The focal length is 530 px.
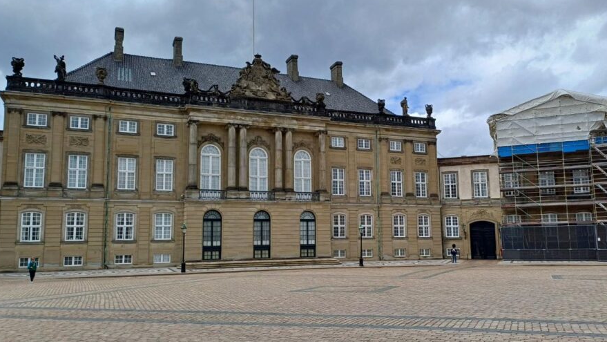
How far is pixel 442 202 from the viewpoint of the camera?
169 ft

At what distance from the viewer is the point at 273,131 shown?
45.6m

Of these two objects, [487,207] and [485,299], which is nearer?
[485,299]

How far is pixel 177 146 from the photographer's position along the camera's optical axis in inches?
1691

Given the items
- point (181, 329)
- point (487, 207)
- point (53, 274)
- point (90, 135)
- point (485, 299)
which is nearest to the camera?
point (181, 329)

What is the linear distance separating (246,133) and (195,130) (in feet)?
14.4

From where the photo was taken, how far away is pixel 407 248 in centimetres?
4965

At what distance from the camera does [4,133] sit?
37.9m

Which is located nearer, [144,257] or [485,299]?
[485,299]

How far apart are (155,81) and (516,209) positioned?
112ft

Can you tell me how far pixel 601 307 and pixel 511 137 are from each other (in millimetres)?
36804

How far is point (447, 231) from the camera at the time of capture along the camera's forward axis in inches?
2018

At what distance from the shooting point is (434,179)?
5134 centimetres

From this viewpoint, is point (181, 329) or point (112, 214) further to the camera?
point (112, 214)

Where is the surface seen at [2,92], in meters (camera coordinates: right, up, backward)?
(-21.12, 5.52, -37.55)

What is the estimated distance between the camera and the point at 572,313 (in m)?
13.7

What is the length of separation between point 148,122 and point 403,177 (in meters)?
24.0

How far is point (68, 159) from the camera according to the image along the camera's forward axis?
39.6 meters

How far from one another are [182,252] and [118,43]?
19679 mm

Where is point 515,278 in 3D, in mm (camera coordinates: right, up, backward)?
(10362, -5265, -25543)

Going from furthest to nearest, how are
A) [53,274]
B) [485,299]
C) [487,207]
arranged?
[487,207], [53,274], [485,299]

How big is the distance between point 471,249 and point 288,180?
19427 mm

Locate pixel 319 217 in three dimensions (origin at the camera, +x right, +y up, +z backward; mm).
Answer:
(1374, -4052, -45449)
